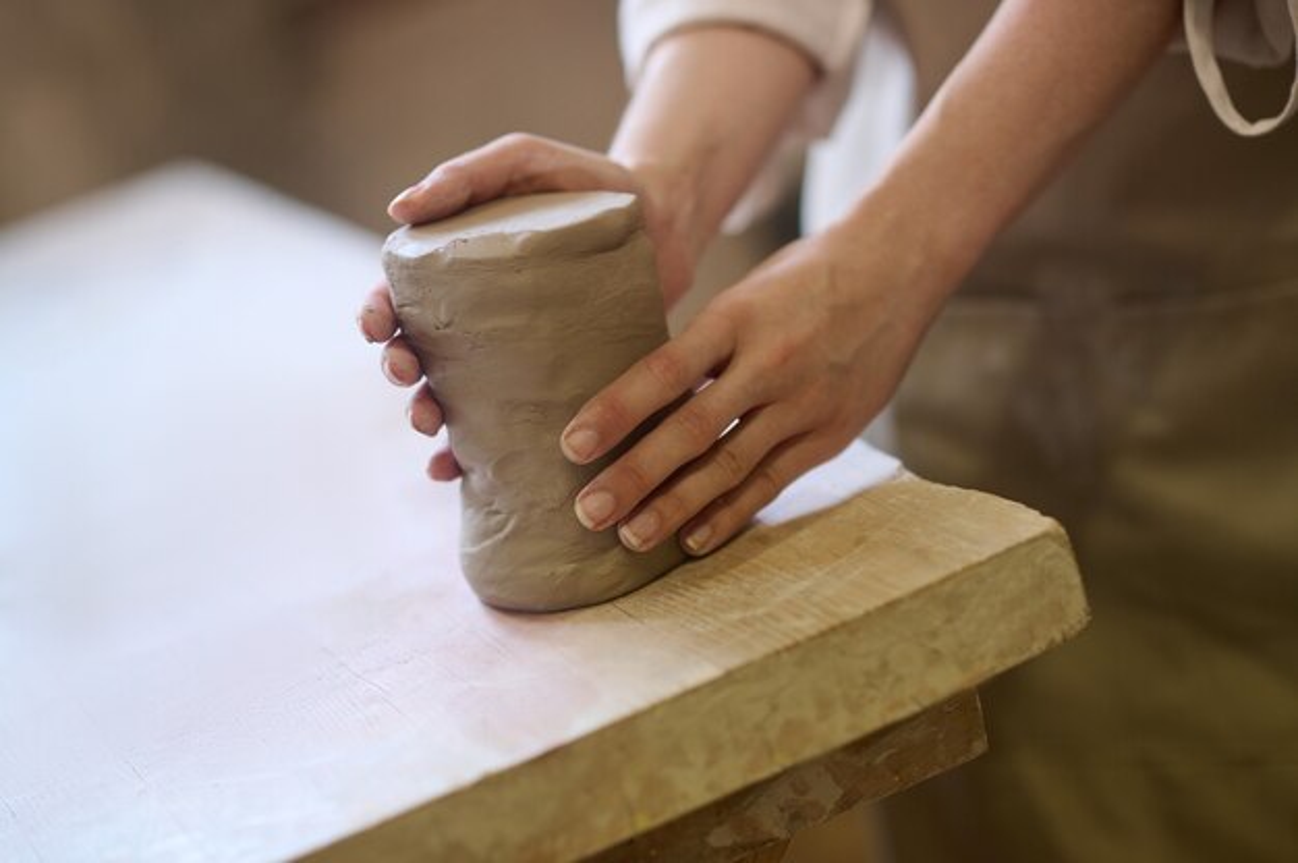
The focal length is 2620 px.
Question: gripper aperture needed for the unfired clay vessel? Measure in mm. Number only.
Answer: 92

Question: What is the distance between the camera and the unfired clay vessel? Measure in mm. Number only.
Answer: 1013

Question: What's the biggest dimension of the unfired clay vessel? Measure in mm. Number only.
Answer: 160

